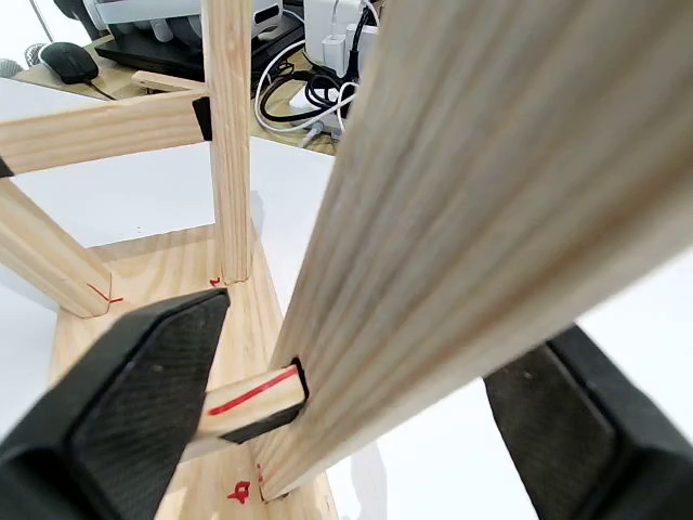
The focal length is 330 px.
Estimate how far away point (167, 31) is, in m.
0.48
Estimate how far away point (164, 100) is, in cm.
16.0
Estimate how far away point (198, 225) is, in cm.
26.5
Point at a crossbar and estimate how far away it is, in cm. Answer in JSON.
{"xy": [244, 406], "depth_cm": 8.4}
